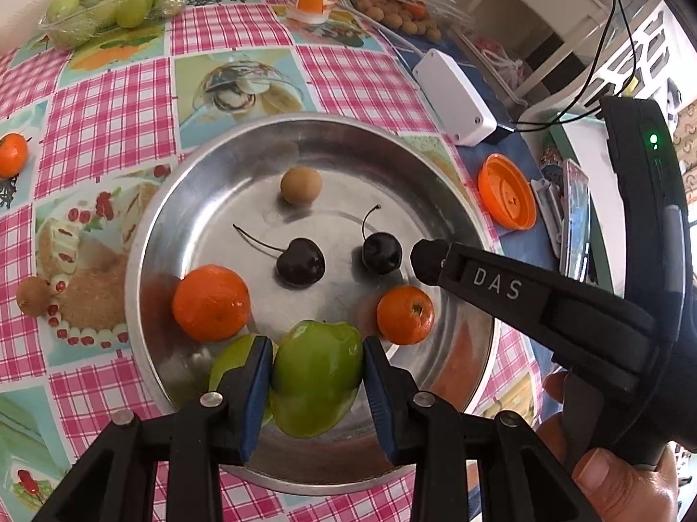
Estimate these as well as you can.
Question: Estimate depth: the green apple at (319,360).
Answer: ~104 mm

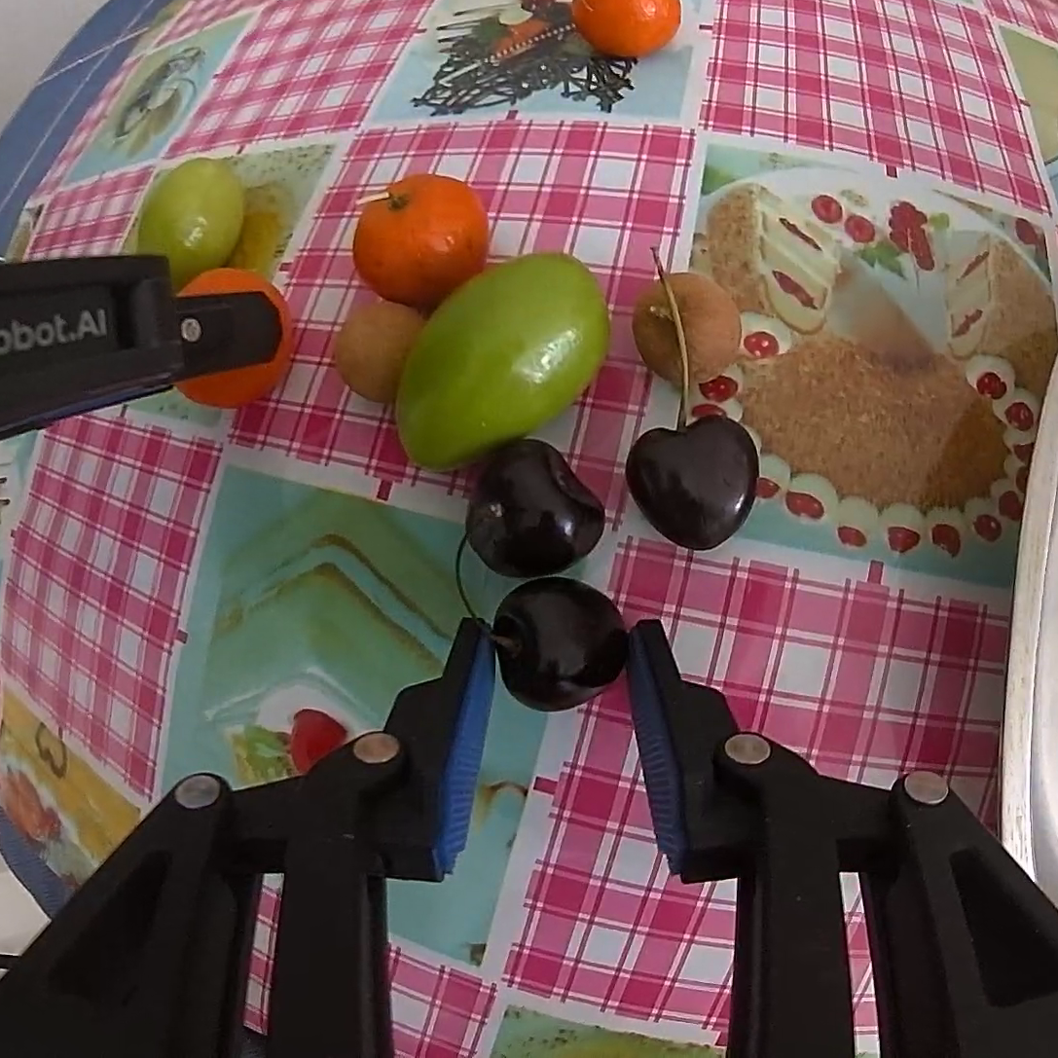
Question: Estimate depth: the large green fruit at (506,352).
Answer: ~117 mm

